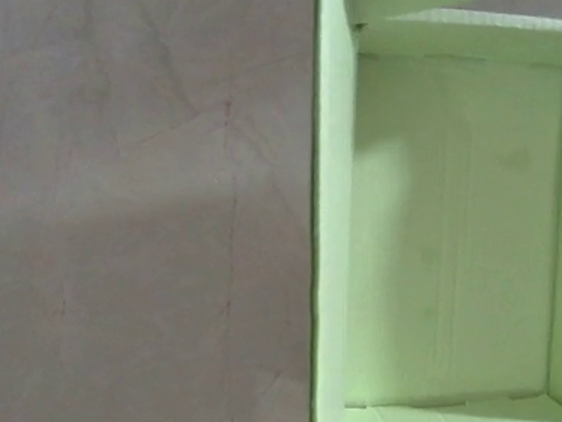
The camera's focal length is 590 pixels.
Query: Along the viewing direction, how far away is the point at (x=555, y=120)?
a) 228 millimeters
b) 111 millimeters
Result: a) 228 millimeters
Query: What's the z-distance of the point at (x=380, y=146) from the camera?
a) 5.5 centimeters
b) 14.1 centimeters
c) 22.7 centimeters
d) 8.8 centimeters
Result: c) 22.7 centimeters
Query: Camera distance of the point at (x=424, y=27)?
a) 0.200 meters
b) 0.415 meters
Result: a) 0.200 meters
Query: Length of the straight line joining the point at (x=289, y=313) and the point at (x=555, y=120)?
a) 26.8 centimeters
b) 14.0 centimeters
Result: b) 14.0 centimeters
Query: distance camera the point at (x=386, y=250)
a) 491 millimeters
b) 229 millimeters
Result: b) 229 millimeters
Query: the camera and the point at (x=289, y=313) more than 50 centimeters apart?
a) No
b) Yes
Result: a) No
